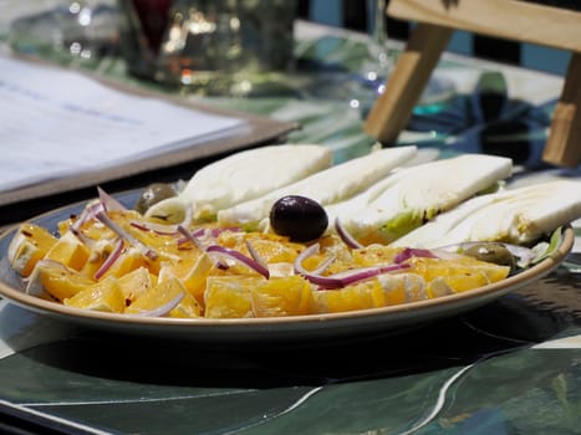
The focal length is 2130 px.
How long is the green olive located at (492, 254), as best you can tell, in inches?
0.9 inches
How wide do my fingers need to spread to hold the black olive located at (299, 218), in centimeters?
2.0 centimeters
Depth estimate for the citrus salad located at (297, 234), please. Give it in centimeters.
94.1 centimeters
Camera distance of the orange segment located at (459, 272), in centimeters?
87.5 centimeters
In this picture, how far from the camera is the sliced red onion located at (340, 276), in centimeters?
87.7 centimeters
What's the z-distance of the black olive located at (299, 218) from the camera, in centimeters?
93.6 centimeters
